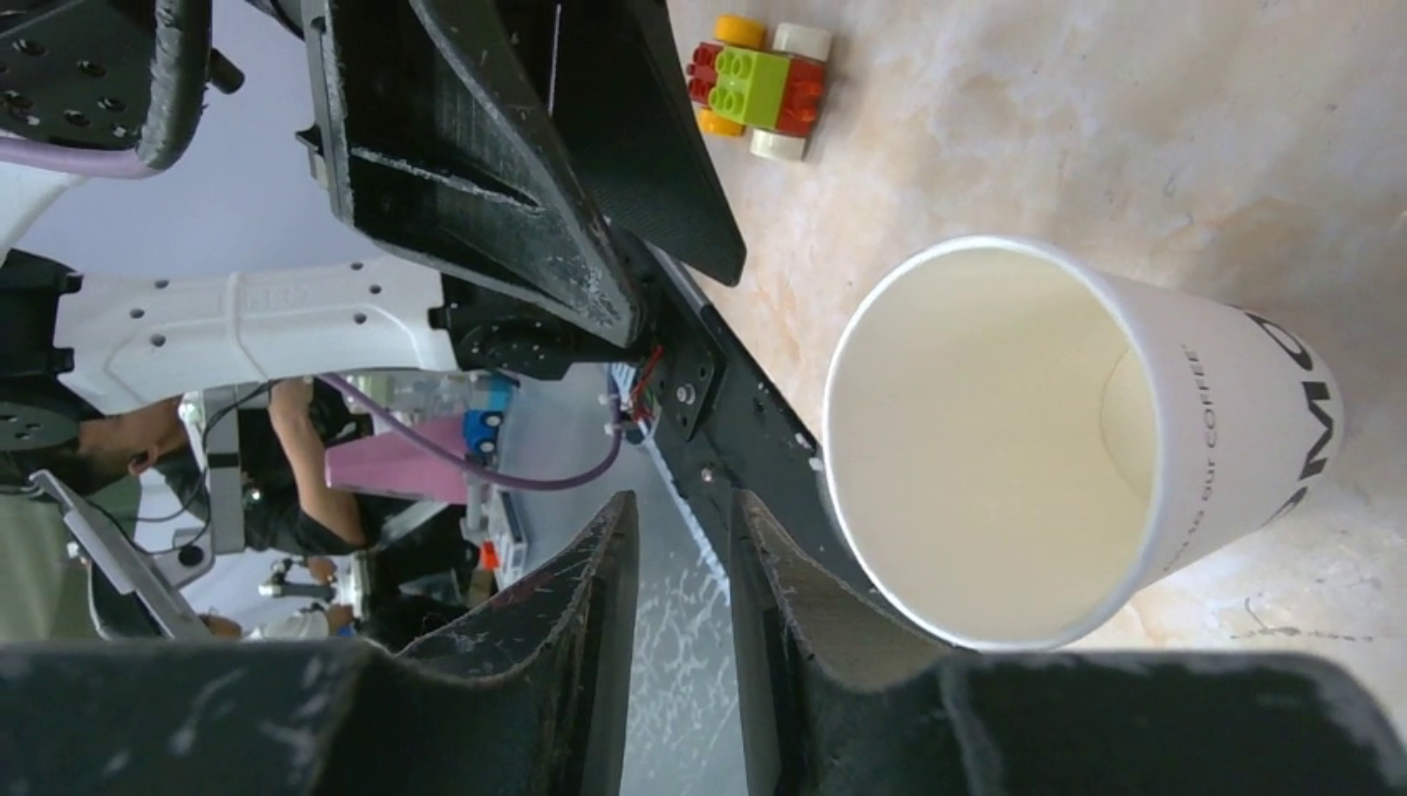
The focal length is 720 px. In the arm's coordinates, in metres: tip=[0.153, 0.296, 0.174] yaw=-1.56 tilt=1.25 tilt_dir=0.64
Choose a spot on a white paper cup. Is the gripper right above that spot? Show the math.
White paper cup: pixel (1087, 422)
Going straight down, the gripper lands at: (989, 480)
Offset right in the picture ≈ -0.006 m, after correcting for the viewing angle (in raw pixels, the point is right of the landing spot)
Offset up in the picture ≈ 0.015 m
Picture right, in the arm's axes = (cos(yaw), sin(yaw)) = (cos(-1.56), sin(-1.56)) = (0.011, -1.000)
Picture up, in the arm's axes = (-sin(yaw), cos(yaw)) = (1.000, 0.011)
Move = offset right · picture right + offset up · picture up = -0.006 · (0.011, -1.000) + 0.015 · (1.000, 0.011) = (0.015, 0.006) m
New position = tip + move = (0.153, 0.296) + (0.015, 0.006) = (0.168, 0.302) m
Length of the move = √(0.015² + 0.006²) = 0.016 m
Lined up (within 0.02 m)? 0.016 < 0.02, so yes
